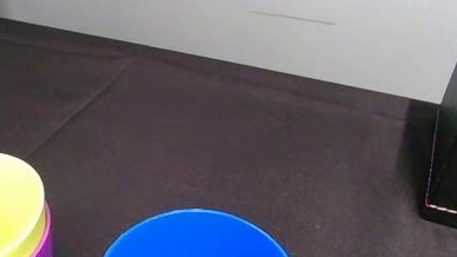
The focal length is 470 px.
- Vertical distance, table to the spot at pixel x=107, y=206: 0.0 inches
